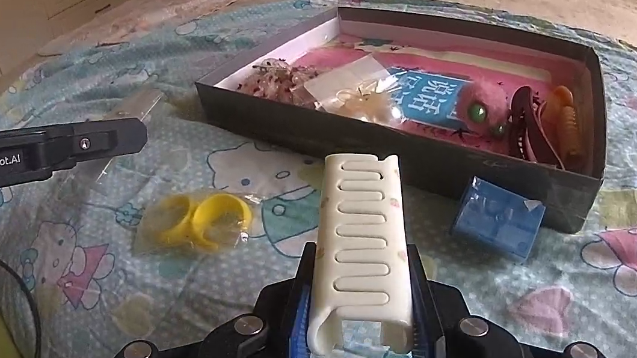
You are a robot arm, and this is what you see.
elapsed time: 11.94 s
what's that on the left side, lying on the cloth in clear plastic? it's a pair of yellow rings in a clear plastic bag.
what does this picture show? a robot gripper holds a cream slotted plastic piece over a patterned cloth, with an open box of small items behind it.
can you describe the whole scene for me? a light blue cloth with cartoon characters and dots covers the surface. an open dark box with a pink inside sits toward the back, filled with small accessories and packets. a gripper in front has a pale slotted piece, and a few other small things lie around on the cloth.
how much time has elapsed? 11.94 s
How wide do my fingers need to spread to hold the object at (x=360, y=239)? roughly 1.0 inches
